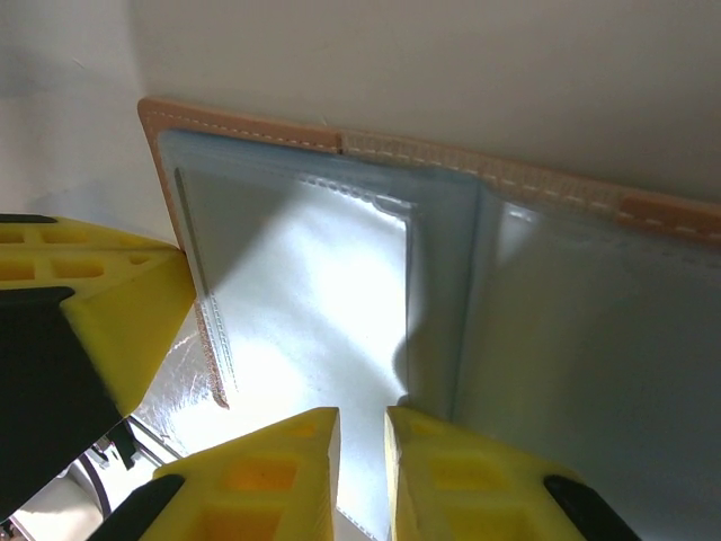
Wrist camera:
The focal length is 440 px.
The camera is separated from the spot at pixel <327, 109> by 76 mm.
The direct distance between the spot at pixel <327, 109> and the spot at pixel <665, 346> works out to 63 mm.
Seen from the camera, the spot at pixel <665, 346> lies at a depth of 61 mm.
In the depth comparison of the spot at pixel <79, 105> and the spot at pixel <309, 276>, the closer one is the spot at pixel <309, 276>.
